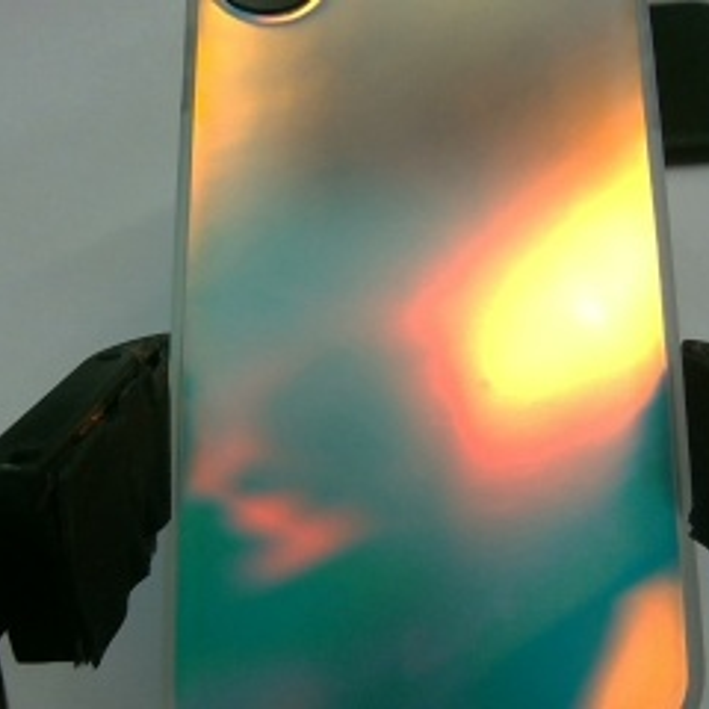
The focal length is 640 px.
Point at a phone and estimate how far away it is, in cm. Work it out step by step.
Pixel: (429, 542)
Opposite edges: (175, 354), (677, 354)
Size in the image = 677 - 175 = 502 px
Physical size ≈ 6.4 cm
Depth = focal length · physical size / size in the image = 640 · 6.4 / 502 = 8.2 cm
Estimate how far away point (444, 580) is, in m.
0.08
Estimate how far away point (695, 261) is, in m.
0.20
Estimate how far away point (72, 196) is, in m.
0.23
